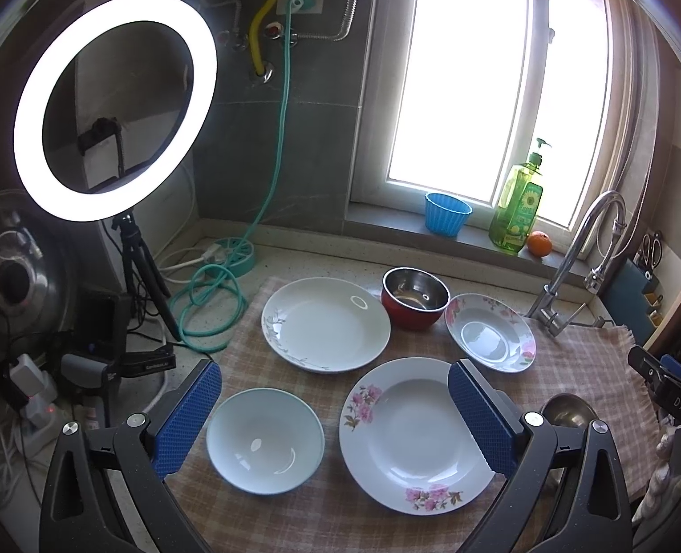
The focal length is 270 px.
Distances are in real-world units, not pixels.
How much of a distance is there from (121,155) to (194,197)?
35.4 cm

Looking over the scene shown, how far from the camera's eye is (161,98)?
33.9 cm

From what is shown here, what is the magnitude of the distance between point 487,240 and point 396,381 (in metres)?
0.467

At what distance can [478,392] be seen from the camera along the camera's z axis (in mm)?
80

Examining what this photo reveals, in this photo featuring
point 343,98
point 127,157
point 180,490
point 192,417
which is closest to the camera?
point 192,417

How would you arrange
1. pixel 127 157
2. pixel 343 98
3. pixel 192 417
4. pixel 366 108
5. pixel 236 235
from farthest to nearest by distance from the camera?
pixel 236 235 > pixel 366 108 > pixel 343 98 > pixel 127 157 > pixel 192 417

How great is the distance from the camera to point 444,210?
534 mm

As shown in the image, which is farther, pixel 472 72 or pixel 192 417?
pixel 472 72

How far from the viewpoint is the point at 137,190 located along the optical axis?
0.259 metres

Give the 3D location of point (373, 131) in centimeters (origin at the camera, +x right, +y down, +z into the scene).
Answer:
(7.6, -33.1, 56.1)

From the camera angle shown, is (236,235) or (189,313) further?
(236,235)

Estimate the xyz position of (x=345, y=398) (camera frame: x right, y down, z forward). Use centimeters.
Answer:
(0.7, 15.0, 31.4)

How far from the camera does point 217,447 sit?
0.198 m

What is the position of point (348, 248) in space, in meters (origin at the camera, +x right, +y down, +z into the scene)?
(0.017, -0.061, 0.600)

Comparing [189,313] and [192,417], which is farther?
[189,313]

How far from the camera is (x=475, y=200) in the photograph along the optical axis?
0.639 metres

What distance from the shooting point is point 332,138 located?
0.474 meters

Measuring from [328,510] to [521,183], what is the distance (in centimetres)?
66.6

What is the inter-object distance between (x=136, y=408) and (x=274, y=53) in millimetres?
632

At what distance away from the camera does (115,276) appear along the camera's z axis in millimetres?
358

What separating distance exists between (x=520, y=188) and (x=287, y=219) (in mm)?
528

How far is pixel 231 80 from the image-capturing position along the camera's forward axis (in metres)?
0.409

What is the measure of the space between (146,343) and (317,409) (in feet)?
0.989
